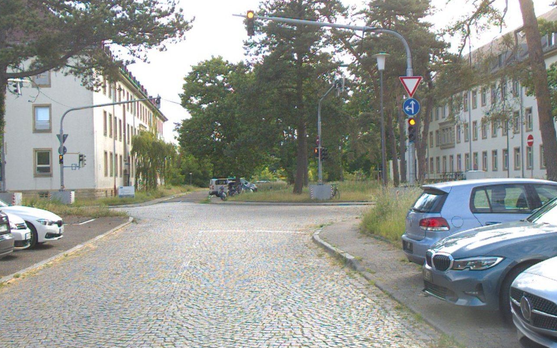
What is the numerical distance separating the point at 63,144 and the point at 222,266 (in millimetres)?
47249

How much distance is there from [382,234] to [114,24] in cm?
1634

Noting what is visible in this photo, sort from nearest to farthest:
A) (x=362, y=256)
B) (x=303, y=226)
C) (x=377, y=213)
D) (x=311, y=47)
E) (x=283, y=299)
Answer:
(x=283, y=299) < (x=362, y=256) < (x=377, y=213) < (x=303, y=226) < (x=311, y=47)

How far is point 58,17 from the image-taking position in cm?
2494

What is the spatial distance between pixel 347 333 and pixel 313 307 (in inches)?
65.1

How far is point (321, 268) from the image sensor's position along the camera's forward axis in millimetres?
12682

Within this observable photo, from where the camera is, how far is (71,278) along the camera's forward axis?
38.9 feet

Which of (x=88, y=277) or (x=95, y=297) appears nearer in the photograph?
(x=95, y=297)

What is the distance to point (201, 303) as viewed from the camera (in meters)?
8.88

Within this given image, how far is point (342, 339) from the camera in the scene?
6.97 metres

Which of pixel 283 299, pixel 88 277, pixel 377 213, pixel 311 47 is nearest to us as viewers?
pixel 283 299

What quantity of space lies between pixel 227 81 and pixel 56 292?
61977mm

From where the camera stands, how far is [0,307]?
30.1ft

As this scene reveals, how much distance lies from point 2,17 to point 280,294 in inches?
894

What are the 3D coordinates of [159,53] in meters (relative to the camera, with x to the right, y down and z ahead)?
(-5.26, -5.11, 31.07)

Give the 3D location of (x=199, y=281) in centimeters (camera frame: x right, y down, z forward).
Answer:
(-123, 161, 1099)

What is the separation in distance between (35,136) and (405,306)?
2079 inches

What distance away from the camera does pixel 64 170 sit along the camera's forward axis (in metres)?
48.2

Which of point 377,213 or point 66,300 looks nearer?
point 66,300

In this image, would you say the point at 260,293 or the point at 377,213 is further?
the point at 377,213

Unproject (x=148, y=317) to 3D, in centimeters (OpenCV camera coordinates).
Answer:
(-150, 158, 806)

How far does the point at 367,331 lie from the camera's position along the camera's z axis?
744 centimetres

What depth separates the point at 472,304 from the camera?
760 centimetres
